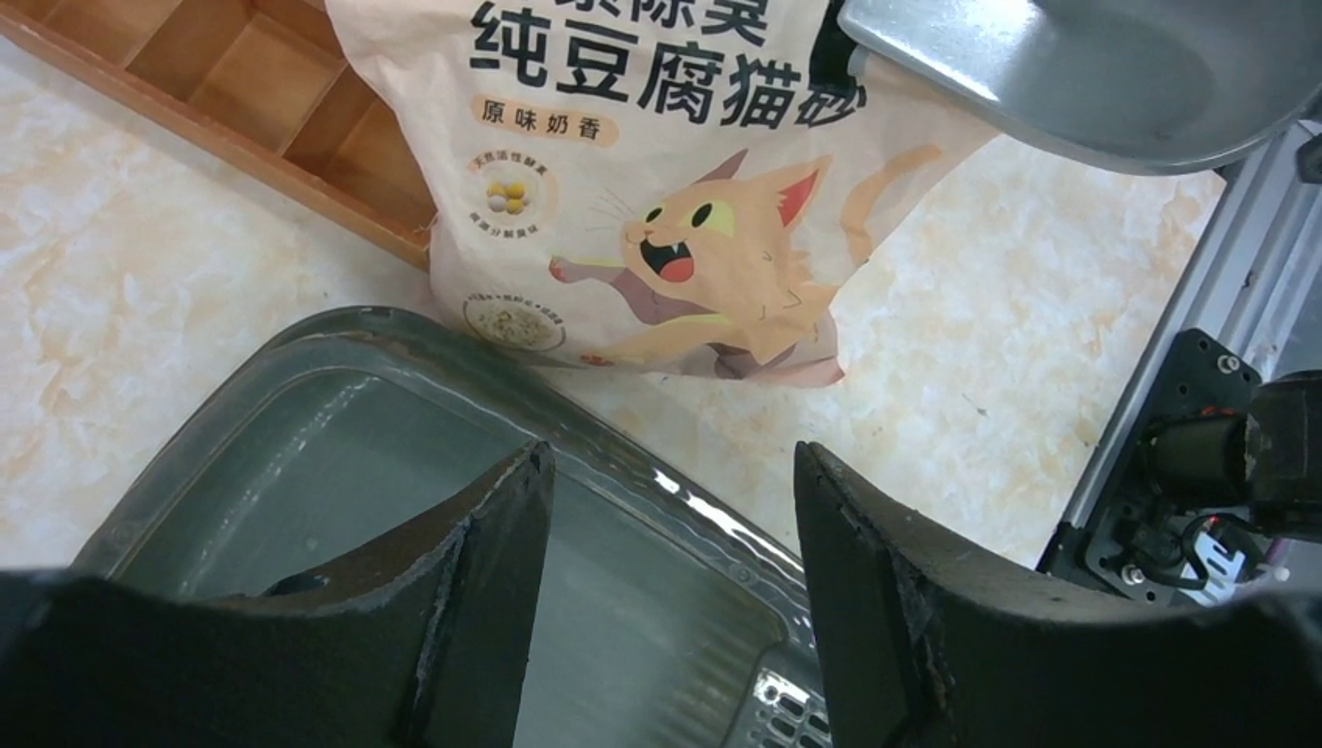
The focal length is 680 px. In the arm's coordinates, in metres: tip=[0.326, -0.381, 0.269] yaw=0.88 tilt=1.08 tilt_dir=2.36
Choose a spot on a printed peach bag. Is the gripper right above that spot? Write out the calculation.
Printed peach bag: pixel (672, 183)
Where the gripper would land: (618, 488)
Error right in the image ≈ 0.012 m
Error up in the image ≈ 0.108 m
Image right, in the arm's axes = (cos(yaw), sin(yaw)) = (cos(0.88), sin(0.88)) = (0.637, 0.771)
Image up, in the arm's axes = (-sin(yaw), cos(yaw)) = (-0.771, 0.637)
Move = error right × image right + error up × image up = 0.012 × (0.637, 0.771) + 0.108 × (-0.771, 0.637) = (-0.076, 0.078) m
New position = tip + move = (0.326, -0.381) + (-0.076, 0.078) = (0.250, -0.303) m
Distance to move = √((-0.076)² + 0.078²) = 0.109 m
Lined up (within 0.02 m)? 0.109 ≥ 0.02, so no
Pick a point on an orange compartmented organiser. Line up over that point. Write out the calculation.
Orange compartmented organiser: pixel (231, 69)
Where the gripper would land: (618, 488)
Error right in the image ≈ -0.222 m
Error up in the image ≈ 0.239 m
Image right, in the arm's axes = (cos(yaw), sin(yaw)) = (cos(0.88), sin(0.88)) = (0.637, 0.771)
Image up, in the arm's axes = (-sin(yaw), cos(yaw)) = (-0.771, 0.637)
Move = error right × image right + error up × image up = -0.222 × (0.637, 0.771) + 0.239 × (-0.771, 0.637) = (-0.326, -0.019) m
New position = tip + move = (0.326, -0.381) + (-0.326, -0.019) = (0.000, -0.400) m
Distance to move = √((-0.326)² + (-0.019)²) = 0.327 m
Lined up before moving (within 0.02 m)? 0.327 ≥ 0.02, so no
